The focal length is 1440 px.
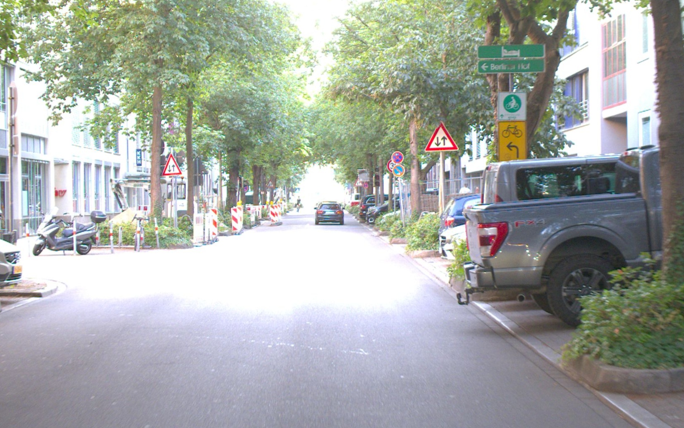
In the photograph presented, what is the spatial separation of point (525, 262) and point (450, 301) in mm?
4821

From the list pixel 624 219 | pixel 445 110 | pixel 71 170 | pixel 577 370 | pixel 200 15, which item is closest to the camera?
pixel 577 370

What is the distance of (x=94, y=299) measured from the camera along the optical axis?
21642 millimetres

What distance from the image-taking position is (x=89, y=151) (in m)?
65.2

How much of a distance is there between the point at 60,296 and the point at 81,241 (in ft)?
61.4

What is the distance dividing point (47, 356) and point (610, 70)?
34.7 metres

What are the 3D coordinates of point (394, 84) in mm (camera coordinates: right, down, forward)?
(1298, -3205, 35710)

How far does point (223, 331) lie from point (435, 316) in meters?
3.30

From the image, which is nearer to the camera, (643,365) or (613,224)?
(643,365)

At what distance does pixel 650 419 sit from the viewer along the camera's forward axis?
9.96 m

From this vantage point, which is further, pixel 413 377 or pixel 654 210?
pixel 654 210

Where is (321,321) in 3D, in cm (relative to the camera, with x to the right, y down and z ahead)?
(-25, 129, 1747)

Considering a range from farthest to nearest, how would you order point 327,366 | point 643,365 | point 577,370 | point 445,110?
point 445,110 → point 327,366 → point 577,370 → point 643,365

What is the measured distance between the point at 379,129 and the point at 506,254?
52.8m

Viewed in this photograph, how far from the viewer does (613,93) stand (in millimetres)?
45658

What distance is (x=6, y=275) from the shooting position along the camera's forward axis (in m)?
21.1

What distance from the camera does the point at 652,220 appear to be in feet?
52.3

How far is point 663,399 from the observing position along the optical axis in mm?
10751

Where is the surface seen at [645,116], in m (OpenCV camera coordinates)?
(8.62, -2.77, 40.87)

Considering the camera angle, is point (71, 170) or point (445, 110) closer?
point (445, 110)

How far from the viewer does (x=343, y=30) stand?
157ft

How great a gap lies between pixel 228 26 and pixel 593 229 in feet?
93.5

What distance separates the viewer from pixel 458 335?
52.6 ft
